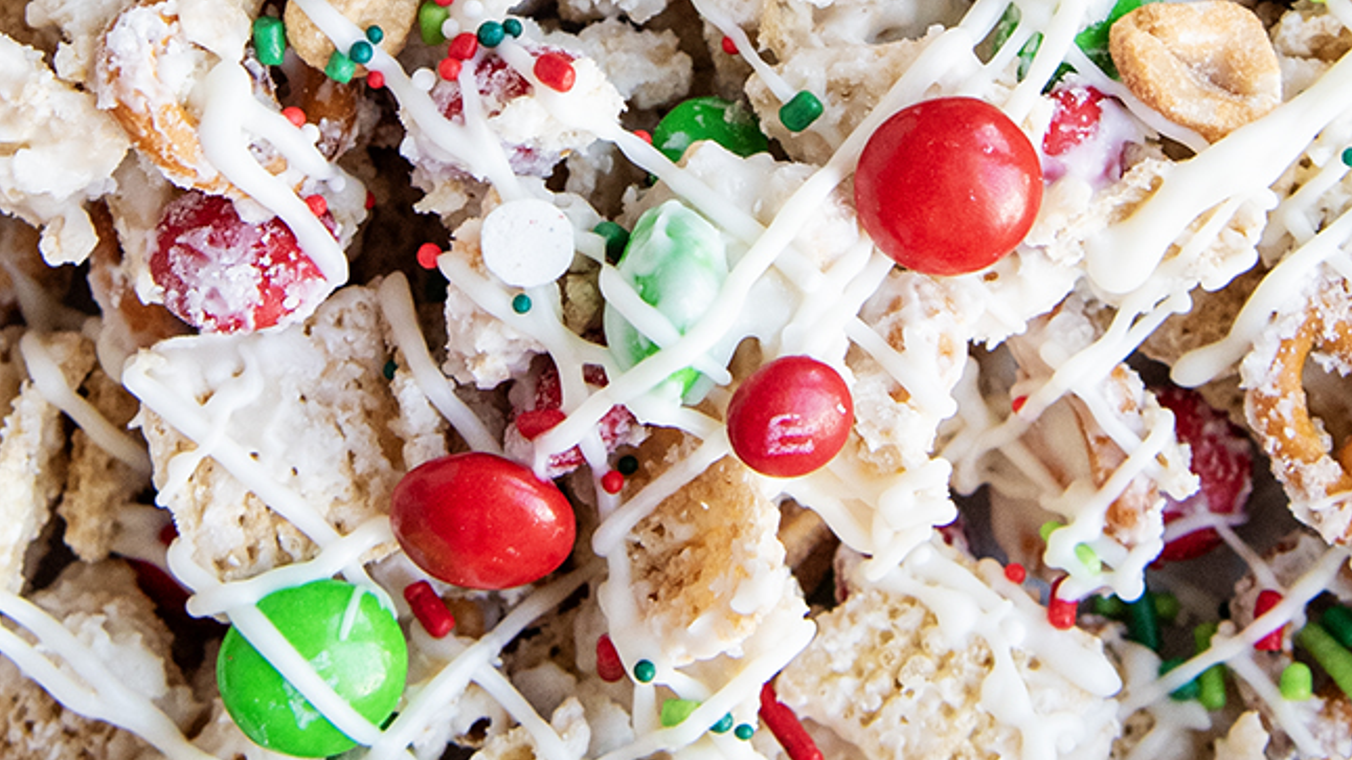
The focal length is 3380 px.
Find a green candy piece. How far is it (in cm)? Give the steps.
Location: (329, 652)
Edges: (235, 721), (392, 614)
Size in the image = √((392 - 235)² + (721 - 614)²) = 190 px
Physical size ≈ 1.4 cm
Distance = focal length × physical size / size in the image = 3380 × 1.4 / 190 = 24.9 cm
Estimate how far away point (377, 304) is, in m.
0.25
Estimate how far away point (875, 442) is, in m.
0.24
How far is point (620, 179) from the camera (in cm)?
25.3
